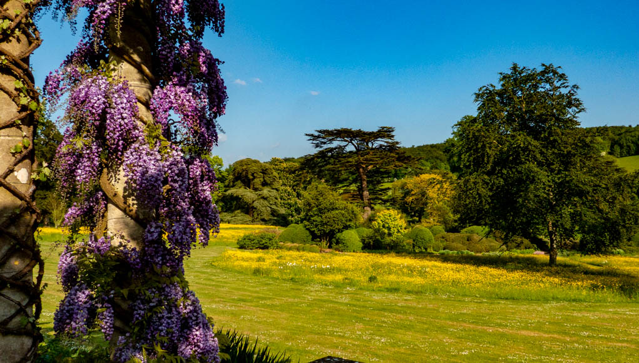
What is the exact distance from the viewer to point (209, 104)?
3.73m

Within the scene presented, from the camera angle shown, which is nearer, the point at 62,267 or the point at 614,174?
the point at 62,267

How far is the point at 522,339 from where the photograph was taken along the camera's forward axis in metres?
8.49

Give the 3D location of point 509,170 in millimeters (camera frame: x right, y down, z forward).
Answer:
(11421, -657, 20922)

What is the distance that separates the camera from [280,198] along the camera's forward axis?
2210 inches

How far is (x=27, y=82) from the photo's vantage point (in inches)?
95.2

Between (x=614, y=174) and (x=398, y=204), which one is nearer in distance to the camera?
(x=614, y=174)

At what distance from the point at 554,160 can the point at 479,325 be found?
15242 millimetres

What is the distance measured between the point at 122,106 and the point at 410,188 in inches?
1771

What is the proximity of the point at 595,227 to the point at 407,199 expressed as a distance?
26678mm

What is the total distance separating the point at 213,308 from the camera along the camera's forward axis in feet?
33.2

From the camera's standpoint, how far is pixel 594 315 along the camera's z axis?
37.7 ft

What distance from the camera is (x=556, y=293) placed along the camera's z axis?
557 inches

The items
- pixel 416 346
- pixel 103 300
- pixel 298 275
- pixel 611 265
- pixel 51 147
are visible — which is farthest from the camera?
pixel 611 265

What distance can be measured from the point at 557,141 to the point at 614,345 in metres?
15.2

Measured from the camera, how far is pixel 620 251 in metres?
33.8

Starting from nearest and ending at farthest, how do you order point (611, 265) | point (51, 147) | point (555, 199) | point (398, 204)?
point (51, 147), point (555, 199), point (611, 265), point (398, 204)

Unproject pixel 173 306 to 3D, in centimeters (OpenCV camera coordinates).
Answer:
(-135, 116, 322)

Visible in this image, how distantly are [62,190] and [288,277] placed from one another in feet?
45.5

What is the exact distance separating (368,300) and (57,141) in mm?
11158

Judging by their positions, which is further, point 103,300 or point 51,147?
point 51,147

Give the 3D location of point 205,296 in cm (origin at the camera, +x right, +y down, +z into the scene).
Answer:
(-385, 388, 1177)

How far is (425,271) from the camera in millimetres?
18312
